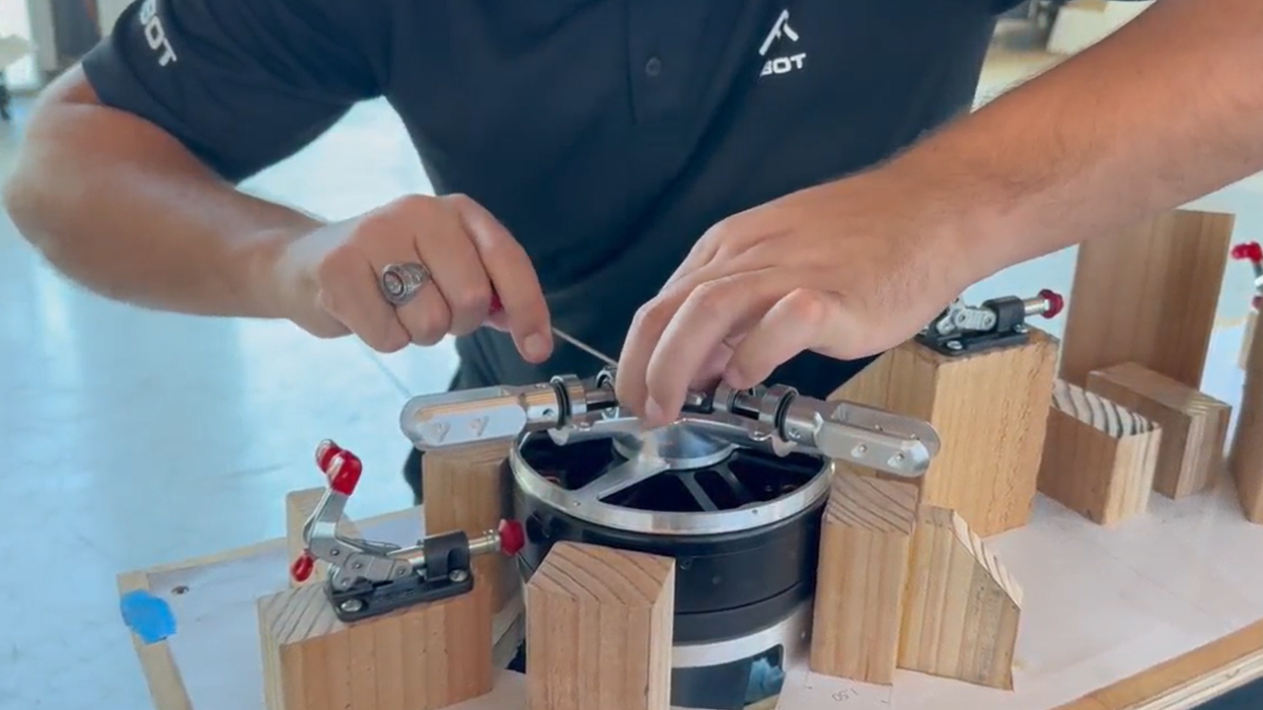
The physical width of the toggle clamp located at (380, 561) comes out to 8.3cm.
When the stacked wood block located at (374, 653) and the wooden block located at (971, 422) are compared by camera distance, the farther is the wooden block.
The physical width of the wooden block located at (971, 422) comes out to 8.6cm.
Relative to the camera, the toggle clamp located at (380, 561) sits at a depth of 77.2cm.
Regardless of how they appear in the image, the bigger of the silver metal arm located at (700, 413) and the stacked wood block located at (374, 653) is the silver metal arm.
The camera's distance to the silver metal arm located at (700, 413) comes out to 81.9cm.
